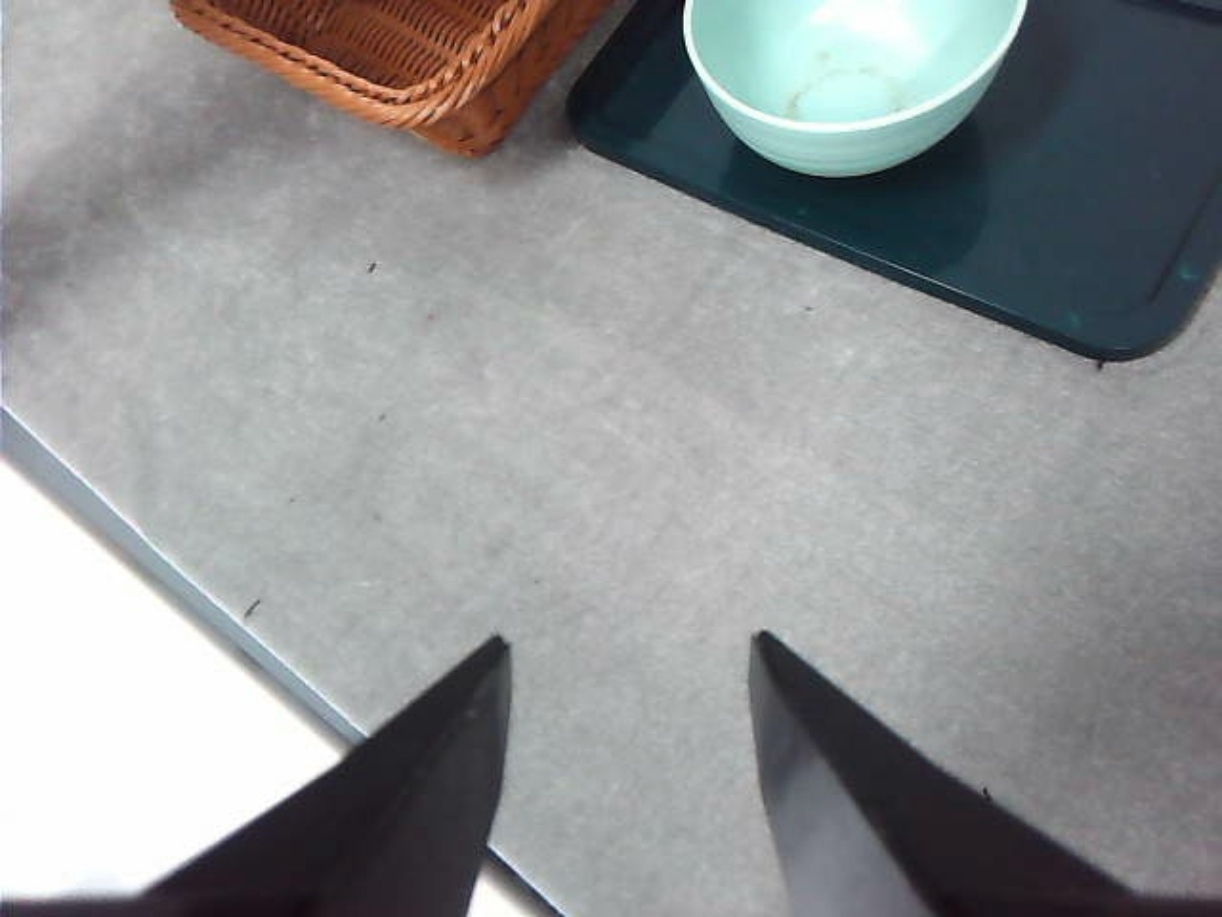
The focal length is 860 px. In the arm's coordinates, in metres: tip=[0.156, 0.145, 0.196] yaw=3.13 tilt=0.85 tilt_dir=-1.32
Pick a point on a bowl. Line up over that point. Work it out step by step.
Bowl: at (850, 79)
Where the gripper would land: (779, 774)
Error right in the picture ≈ 0.051 m
Error up in the picture ≈ 0.274 m
Picture right, in the arm's axes = (cos(yaw), sin(yaw)) = (cos(3.13), sin(3.13)) = (-1.000, 0.012)
Picture up, in the arm's axes = (-sin(yaw), cos(yaw)) = (-0.012, -1.000)
Move = error right × picture right + error up × picture up = 0.051 × (-1.000, 0.012) + 0.274 × (-0.012, -1.000) = (-0.054, -0.273) m
Target = tip + move = (0.156, 0.145) + (-0.054, -0.273) = (0.102, -0.128) m
Length of the move = √((-0.054)² + (-0.273)²) = 0.278 m
Lined up before the move (within 0.02 m)? 0.278 ≥ 0.02, so no
